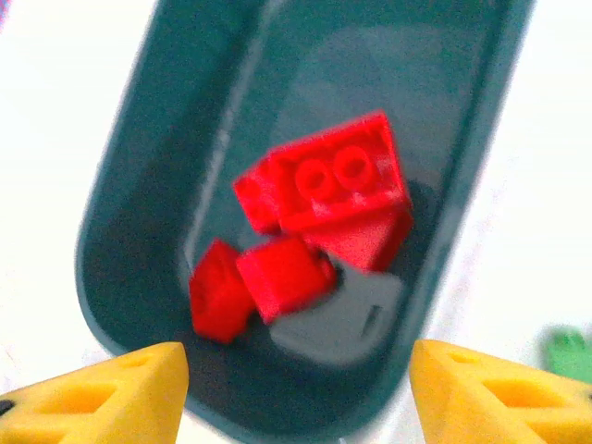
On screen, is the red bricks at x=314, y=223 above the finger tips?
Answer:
yes
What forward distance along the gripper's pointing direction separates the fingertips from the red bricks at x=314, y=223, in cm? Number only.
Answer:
5.6
